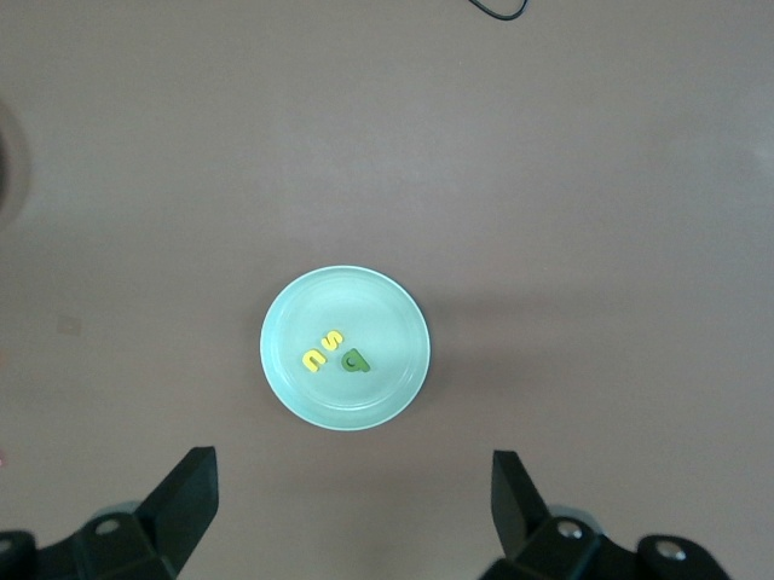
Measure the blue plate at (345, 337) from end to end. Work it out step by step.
True size ~ 19.9 cm
Endpoints: (260, 348), (429, 348)
Apparent size = 429 - 260 = 169 px
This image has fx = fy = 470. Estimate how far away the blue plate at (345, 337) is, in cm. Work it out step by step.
Depth = focal length * true size / apparent size = 470 * 19.9 / 169 = 55.3 cm
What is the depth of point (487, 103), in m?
0.53
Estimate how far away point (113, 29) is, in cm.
52.8
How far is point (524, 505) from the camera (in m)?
0.12
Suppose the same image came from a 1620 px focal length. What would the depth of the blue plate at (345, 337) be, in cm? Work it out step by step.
Depth = focal length * true size / apparent size = 1620 * 19.9 / 169 = 190.8 cm
